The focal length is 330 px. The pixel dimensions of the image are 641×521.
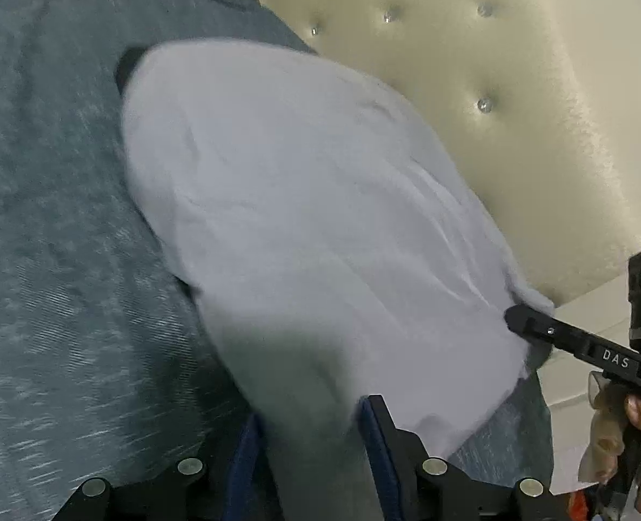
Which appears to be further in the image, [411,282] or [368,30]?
[368,30]

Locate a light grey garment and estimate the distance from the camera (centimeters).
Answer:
[310,204], 16.1 centimeters

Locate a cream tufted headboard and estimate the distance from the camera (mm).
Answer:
[499,79], 316 mm

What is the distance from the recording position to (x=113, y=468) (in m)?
0.105

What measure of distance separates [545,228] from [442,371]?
0.897 ft

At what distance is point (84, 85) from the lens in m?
0.215

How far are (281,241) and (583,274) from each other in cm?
35.1

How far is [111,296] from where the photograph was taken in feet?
0.488

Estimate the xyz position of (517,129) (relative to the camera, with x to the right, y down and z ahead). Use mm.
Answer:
(223, -159, 318)

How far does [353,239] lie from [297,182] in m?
0.040

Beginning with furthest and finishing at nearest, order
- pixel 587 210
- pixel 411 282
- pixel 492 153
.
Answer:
pixel 492 153, pixel 587 210, pixel 411 282

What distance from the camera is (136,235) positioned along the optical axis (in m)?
0.176

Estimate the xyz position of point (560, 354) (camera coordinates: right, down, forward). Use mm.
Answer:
(301, 103, 330)

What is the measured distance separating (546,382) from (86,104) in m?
0.575

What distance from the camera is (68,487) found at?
0.285 ft

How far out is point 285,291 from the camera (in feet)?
0.436

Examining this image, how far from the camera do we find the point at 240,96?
0.556 ft

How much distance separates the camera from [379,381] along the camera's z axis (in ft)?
0.427

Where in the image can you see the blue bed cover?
(13, 269)

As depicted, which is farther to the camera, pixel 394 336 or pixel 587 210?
pixel 587 210
